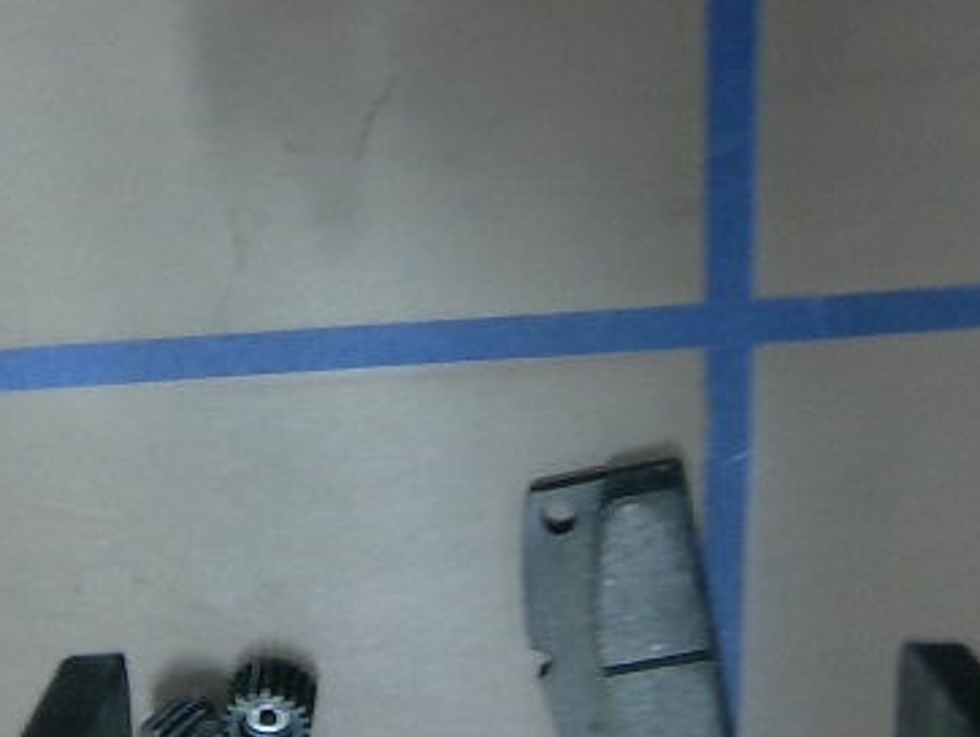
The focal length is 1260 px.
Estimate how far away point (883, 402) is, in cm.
26.8
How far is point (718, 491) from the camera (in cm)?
27.7
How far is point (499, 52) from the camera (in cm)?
24.5
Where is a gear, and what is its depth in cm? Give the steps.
Position in the image: (272, 700)
Endpoints: (229, 708), (313, 717)
Span in the image = sqrt((313 - 229)^2 + (717 - 708)^2) = 84 px
True span ≈ 1.9 cm
Distance from the camera = focal length * true span / span in the image = 1260 * 1.9 / 84 = 28.5 cm
